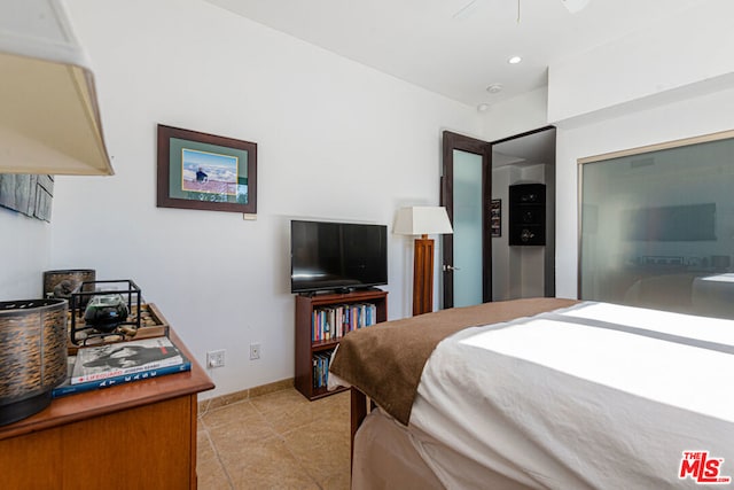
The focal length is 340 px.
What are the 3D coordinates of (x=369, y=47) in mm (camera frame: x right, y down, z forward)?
(24, -1685, 2922)

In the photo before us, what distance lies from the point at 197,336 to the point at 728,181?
3.89 meters

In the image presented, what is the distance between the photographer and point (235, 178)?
2.48 metres

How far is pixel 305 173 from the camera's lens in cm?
282

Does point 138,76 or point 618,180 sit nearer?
point 138,76

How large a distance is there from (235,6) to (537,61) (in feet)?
8.38

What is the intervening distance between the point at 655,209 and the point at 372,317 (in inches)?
97.5

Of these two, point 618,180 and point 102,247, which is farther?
point 618,180

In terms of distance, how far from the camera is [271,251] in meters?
2.66

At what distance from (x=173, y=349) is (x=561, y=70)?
3621mm

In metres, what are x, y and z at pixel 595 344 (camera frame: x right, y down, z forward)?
(0.78, 0.34, 1.17)

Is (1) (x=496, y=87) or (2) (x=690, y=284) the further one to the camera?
(1) (x=496, y=87)

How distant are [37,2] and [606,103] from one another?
345cm

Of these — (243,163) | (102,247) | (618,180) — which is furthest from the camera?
(618,180)

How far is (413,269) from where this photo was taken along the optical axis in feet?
11.5

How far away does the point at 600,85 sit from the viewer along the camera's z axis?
111 inches

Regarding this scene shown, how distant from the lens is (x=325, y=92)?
295 centimetres

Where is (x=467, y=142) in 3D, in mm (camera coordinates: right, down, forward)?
(1123, -1142, 3828)

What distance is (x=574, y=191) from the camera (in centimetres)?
326

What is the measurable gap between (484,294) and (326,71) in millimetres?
2924

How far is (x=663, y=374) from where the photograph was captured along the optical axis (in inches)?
35.8

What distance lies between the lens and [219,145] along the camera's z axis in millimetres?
2416

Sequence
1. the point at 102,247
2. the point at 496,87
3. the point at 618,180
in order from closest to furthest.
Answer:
the point at 102,247 < the point at 618,180 < the point at 496,87
